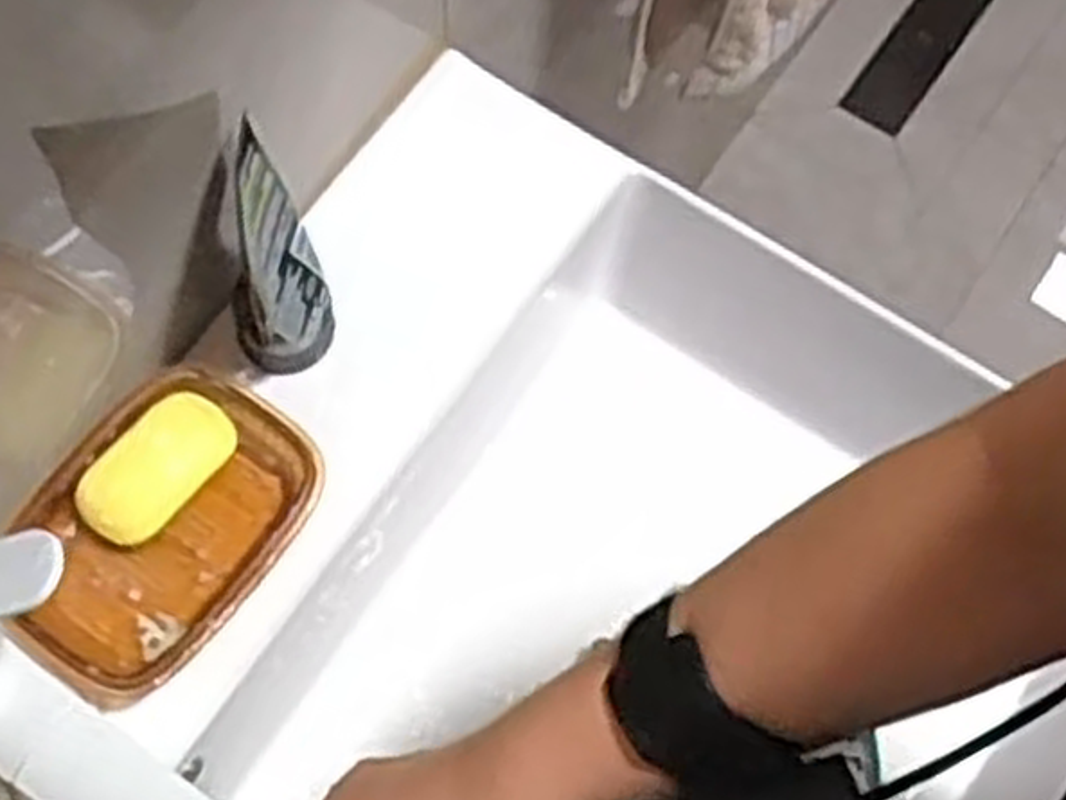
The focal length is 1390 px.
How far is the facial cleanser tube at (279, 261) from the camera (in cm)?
62.6
